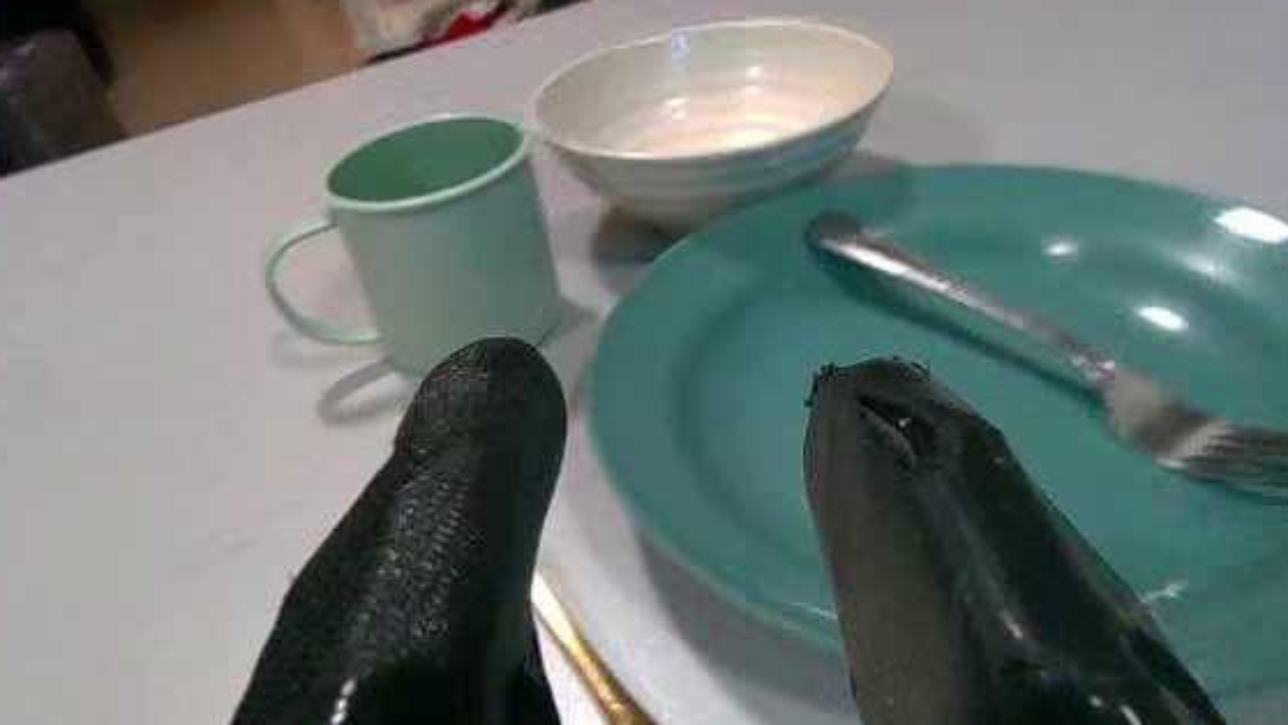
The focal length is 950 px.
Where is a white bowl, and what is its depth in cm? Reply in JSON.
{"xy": [686, 123], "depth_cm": 45.7}
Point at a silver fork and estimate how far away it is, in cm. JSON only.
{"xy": [1201, 444], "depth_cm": 25.3}
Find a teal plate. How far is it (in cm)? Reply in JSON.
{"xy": [1194, 285], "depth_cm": 29.6}
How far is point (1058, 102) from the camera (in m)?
0.466
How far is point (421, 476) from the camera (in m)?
0.073
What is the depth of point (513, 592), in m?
0.068
